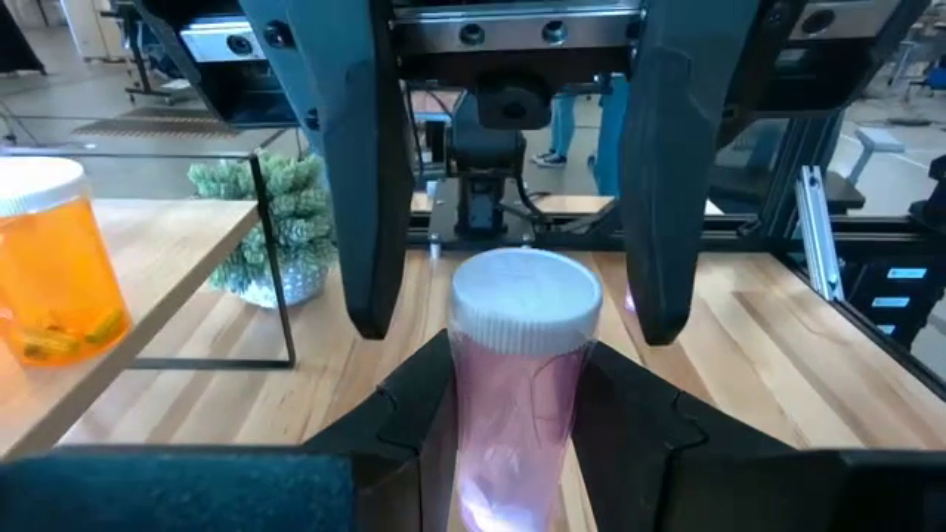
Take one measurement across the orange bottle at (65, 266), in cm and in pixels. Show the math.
Physical span: about 7.8 cm
Endpoints: (65, 160), (65, 364)
Apparent span = 364 - 160 = 204 px
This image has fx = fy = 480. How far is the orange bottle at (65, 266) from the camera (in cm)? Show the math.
Distance = focal length * physical span / apparent span = 480 * 7.8 / 204 = 18.4 cm
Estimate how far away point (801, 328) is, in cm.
45.7
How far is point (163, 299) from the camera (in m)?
0.225
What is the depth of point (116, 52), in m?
4.831
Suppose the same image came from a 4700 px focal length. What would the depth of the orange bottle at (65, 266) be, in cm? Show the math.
Distance = focal length * physical span / apparent span = 4700 * 7.8 / 204 = 179.7 cm
